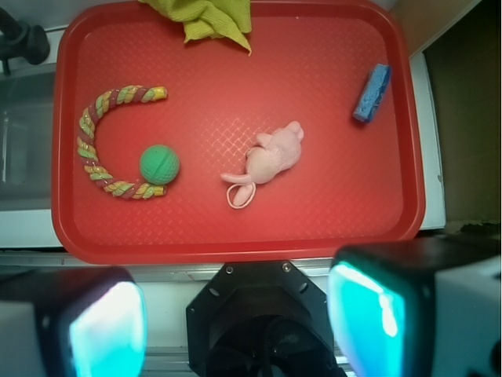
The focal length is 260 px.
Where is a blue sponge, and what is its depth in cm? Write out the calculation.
Position in the image: (375, 88)
Opposite edges: (360, 121), (386, 65)
Size in the image = √((386 - 360)² + (121 - 65)²) = 62 px
Actual size ≈ 7.0 cm
Distance from the camera = focal length × actual size / size in the image = 260 × 7.0 / 62 = 29.4 cm
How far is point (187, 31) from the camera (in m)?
0.293
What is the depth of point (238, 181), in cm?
27.0
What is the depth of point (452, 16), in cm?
21.4
